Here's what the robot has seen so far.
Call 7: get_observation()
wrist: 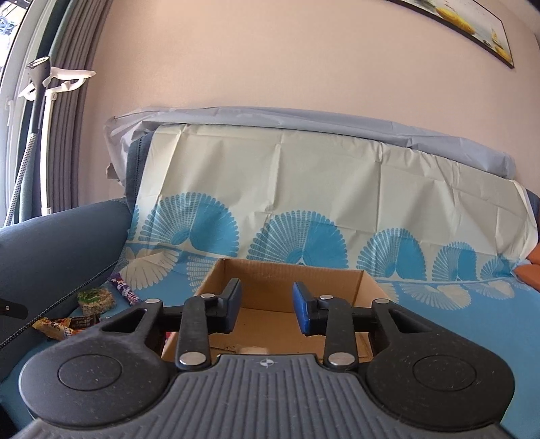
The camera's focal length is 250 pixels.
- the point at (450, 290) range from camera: 63.6 centimeters
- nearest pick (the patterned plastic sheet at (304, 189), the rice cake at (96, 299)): the rice cake
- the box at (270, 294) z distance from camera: 46.9 centimeters
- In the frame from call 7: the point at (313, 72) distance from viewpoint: 81.5 centimeters
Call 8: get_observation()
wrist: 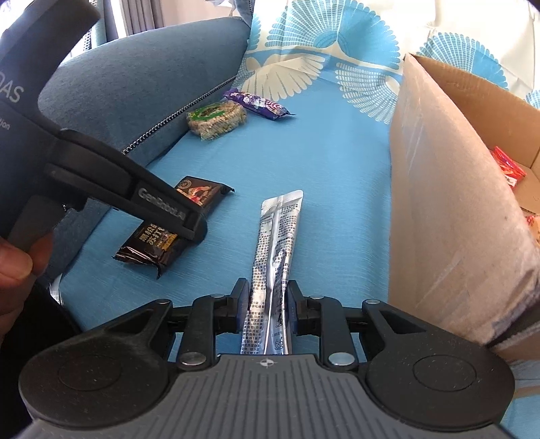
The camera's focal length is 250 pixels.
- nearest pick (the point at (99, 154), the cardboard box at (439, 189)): the point at (99, 154)
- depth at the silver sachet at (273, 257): 15.6 centimeters
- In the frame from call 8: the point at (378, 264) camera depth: 18.5 centimeters
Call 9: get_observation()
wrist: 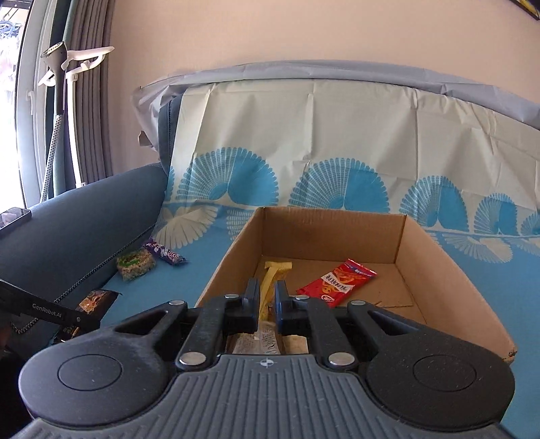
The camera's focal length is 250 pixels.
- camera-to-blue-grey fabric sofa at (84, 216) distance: 38.6 centimeters
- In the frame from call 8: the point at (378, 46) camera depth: 36.7 centimeters
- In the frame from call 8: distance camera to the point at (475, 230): 6.6 centimeters
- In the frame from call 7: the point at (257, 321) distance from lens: 44.2 centimeters
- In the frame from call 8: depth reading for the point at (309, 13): 36.2 centimeters
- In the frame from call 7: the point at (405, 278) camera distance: 68.7 centimeters
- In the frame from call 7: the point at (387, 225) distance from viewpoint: 70.4 centimeters
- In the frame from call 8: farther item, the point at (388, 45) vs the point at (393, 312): the point at (388, 45)
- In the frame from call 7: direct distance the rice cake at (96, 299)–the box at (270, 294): 35.5 centimeters
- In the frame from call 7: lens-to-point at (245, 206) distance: 67.3 centimeters
